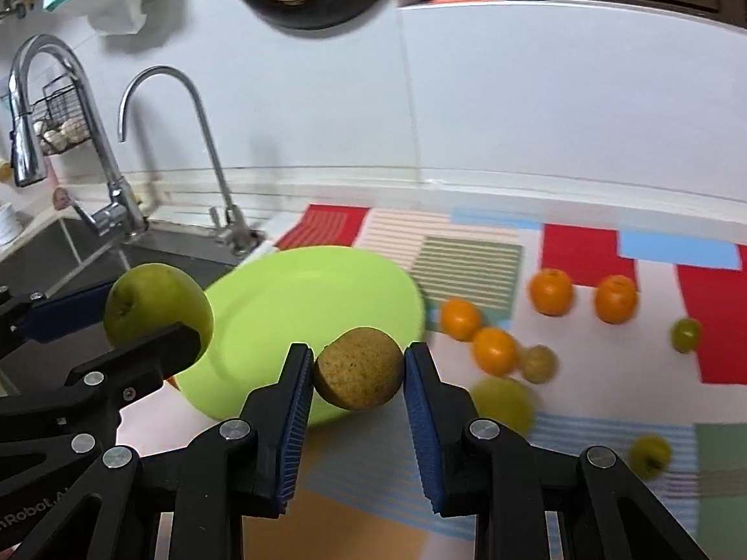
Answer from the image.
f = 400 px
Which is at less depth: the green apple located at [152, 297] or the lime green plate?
The green apple.
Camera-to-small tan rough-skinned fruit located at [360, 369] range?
About 4.1 inches.
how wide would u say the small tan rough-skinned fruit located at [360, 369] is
About 1.0 inches.
